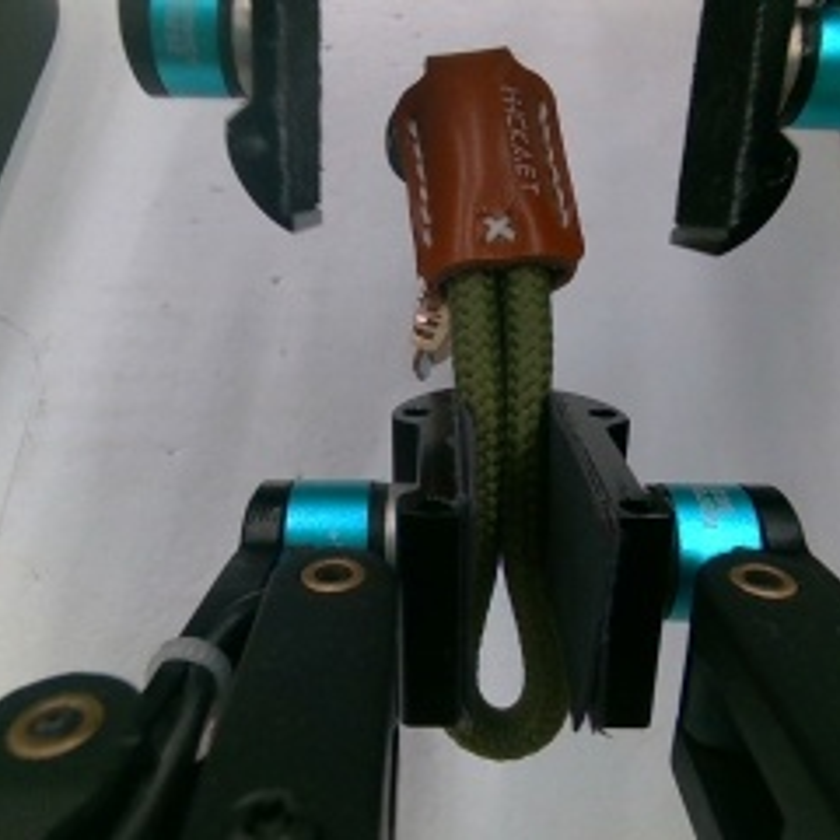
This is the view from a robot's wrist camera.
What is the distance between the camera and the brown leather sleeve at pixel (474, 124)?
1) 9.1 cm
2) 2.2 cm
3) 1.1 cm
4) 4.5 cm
1) 9.1 cm
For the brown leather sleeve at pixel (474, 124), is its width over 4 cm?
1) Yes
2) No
2) No
